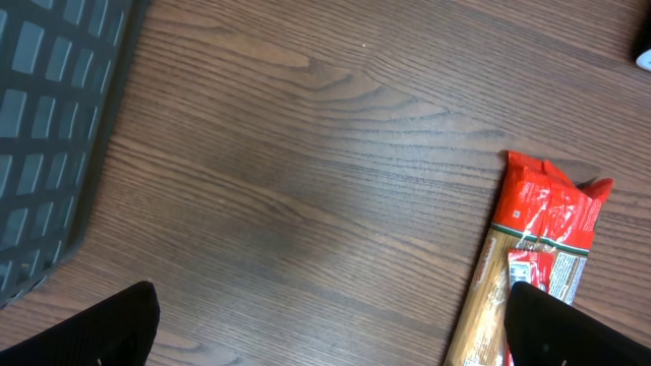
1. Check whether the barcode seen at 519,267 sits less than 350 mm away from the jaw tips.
Yes.
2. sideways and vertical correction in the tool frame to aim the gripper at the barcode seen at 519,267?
Right 158 mm / down 108 mm.
